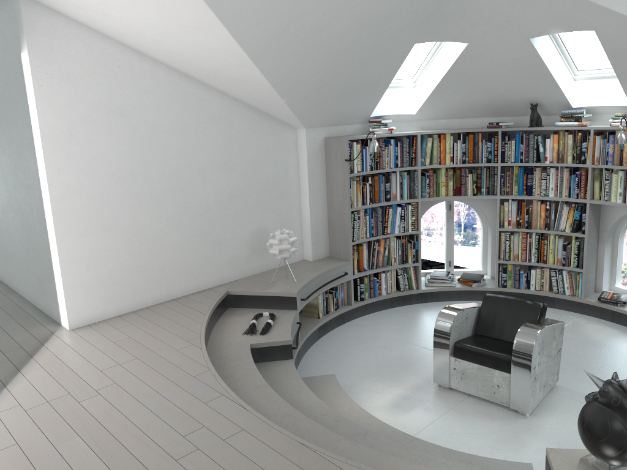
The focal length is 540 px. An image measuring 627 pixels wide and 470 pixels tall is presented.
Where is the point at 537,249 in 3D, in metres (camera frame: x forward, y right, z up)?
(6.21, 2.57, -0.36)

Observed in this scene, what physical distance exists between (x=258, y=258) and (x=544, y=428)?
3078 millimetres

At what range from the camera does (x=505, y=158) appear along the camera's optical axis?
6208 millimetres

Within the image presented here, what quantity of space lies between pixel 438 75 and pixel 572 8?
5.01 ft

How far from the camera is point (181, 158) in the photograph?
4.97 meters

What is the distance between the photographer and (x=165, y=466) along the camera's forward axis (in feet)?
8.81

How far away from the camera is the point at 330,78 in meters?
4.95

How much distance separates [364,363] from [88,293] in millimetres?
2542

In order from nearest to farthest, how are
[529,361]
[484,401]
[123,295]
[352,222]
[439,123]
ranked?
1. [529,361]
2. [484,401]
3. [123,295]
4. [352,222]
5. [439,123]

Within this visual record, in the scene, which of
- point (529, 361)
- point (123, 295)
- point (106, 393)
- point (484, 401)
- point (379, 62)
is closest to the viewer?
point (106, 393)

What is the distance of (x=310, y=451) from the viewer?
2746 mm

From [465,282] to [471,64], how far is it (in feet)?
8.55

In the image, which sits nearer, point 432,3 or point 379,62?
point 432,3

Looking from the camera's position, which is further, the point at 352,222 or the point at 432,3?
the point at 352,222

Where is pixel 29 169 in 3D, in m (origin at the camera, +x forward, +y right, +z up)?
(4.47, -2.34, 0.40)

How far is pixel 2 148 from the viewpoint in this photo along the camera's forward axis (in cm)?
496

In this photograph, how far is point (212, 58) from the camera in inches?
169

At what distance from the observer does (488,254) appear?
6.84 meters

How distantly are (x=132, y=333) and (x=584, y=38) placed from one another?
57.8ft

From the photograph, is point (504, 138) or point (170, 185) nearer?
point (170, 185)

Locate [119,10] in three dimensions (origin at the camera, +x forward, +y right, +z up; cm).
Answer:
(377, -135, 145)

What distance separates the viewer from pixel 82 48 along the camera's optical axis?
4.27 m

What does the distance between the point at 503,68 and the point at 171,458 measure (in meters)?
4.73
